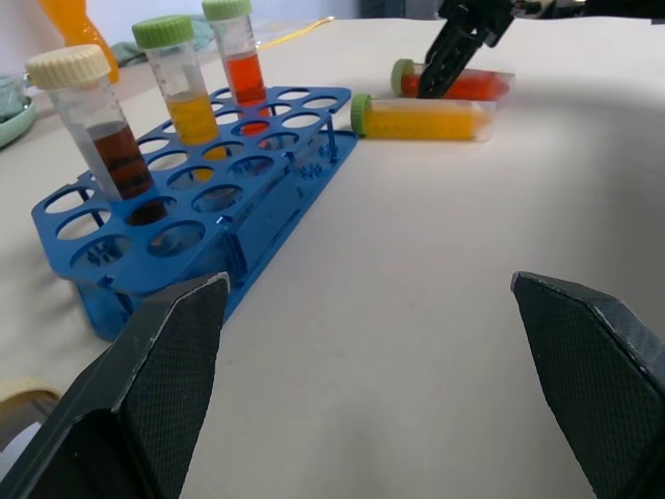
Question: Now determine: pixel [362, 256] or pixel [482, 155], which is farther from the camera?
Answer: Pixel [482, 155]

Question: From where the camera stands, is pixel [435, 336] or pixel [126, 156] closer?
Answer: Pixel [435, 336]

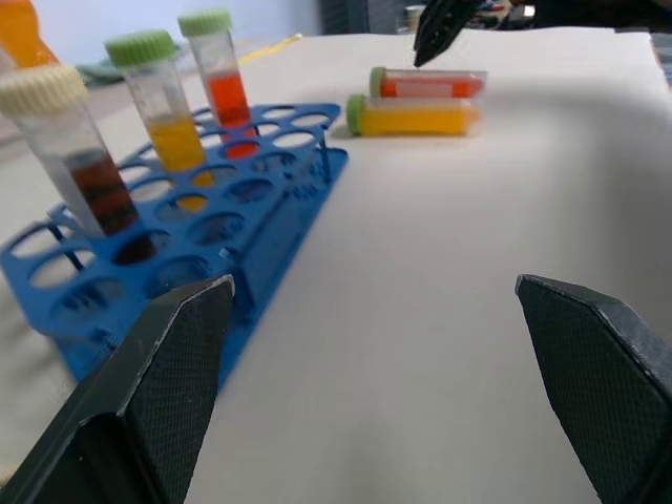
Question: Now determine: pixel [449, 303] or pixel [152, 387], which is farther from the camera?
Answer: Pixel [449, 303]

Question: From where the camera stands, is pixel [572, 348] or pixel [41, 359] closer?
Answer: Pixel [572, 348]

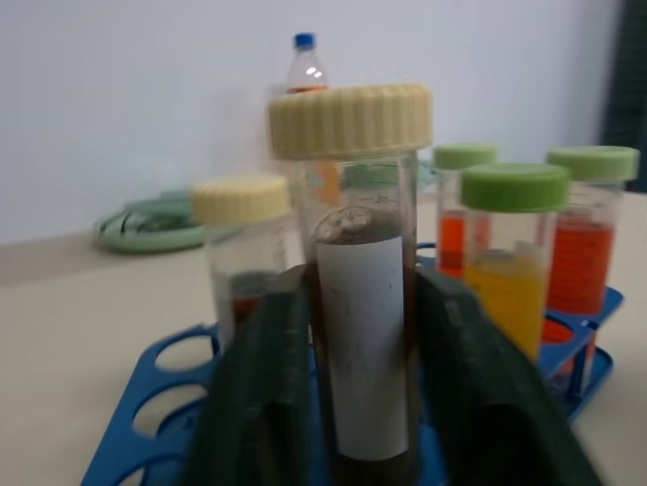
Question: From where the camera stands, is pixel [494, 289] or pixel [372, 431] closer?
Answer: Pixel [372, 431]

